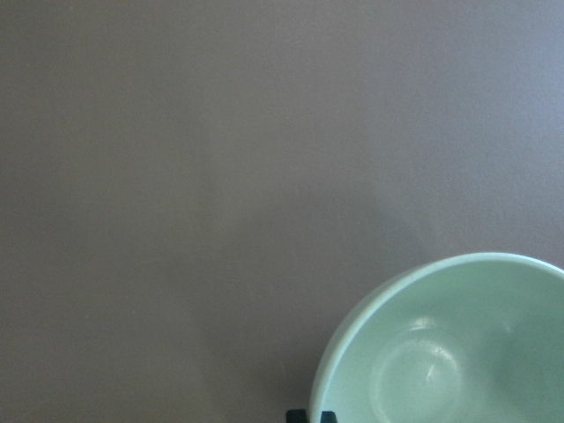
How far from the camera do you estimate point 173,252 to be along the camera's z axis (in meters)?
0.200

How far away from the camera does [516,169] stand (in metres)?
0.243

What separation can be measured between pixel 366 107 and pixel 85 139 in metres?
0.144

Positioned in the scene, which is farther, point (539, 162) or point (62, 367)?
point (539, 162)

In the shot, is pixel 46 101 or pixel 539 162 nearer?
pixel 46 101

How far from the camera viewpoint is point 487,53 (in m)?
0.241

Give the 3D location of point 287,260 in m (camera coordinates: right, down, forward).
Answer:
(0.003, 0.024, 0.212)

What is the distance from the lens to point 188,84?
0.666ft

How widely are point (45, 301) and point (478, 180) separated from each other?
9.26 inches

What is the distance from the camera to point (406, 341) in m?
0.198

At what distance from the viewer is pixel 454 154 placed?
0.769 feet

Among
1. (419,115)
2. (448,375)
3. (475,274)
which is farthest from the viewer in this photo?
(419,115)

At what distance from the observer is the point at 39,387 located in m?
0.186

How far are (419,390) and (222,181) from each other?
141mm

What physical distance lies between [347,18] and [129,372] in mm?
213

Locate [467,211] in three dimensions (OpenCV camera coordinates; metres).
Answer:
(0.106, -0.001, 0.236)

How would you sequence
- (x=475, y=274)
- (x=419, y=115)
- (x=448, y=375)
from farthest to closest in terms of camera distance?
(x=419, y=115) → (x=448, y=375) → (x=475, y=274)

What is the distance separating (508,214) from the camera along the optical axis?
0.241 meters

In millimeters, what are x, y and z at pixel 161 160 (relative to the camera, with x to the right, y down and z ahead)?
(-59, -26, 200)

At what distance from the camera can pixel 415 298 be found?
0.616 feet

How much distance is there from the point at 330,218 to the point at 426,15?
129 mm

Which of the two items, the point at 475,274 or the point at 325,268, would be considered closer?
the point at 475,274

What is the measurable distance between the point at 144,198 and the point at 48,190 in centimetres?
4.3
